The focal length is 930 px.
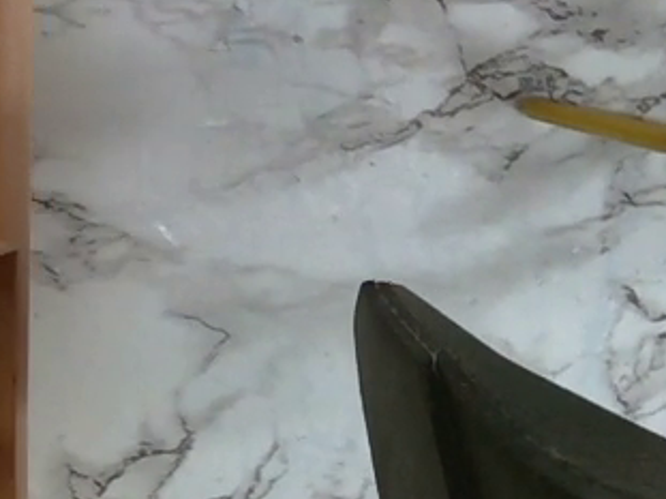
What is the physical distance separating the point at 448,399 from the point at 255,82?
0.11 meters

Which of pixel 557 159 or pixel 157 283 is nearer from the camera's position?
pixel 157 283

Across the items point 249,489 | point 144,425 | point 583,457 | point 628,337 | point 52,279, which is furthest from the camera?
point 628,337

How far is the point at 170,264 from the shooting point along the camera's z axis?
204mm

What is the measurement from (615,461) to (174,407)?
5.92 inches

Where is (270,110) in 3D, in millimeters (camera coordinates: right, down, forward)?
(-14, -31, 202)

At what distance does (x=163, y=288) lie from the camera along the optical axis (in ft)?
0.68

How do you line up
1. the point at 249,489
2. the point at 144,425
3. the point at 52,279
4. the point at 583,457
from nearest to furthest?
the point at 583,457 → the point at 52,279 → the point at 144,425 → the point at 249,489

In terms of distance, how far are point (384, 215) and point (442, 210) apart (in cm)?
1.6

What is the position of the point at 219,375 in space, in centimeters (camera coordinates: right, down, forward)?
(-2.7, 3.0, 22.1)

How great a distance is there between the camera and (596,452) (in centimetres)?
8.5

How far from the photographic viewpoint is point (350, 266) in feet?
0.74

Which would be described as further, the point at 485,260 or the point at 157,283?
the point at 485,260

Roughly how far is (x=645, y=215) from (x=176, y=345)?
134 millimetres

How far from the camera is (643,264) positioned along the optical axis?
27.1cm

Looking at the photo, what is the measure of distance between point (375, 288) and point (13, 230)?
56 millimetres

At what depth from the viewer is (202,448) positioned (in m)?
0.23

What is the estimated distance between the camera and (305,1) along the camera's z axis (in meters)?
0.20

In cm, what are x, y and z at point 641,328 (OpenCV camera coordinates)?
(8.6, 2.2, 28.0)

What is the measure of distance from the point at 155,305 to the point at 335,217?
0.05m

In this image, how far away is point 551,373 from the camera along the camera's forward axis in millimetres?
270

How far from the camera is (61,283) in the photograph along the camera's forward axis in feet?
0.64
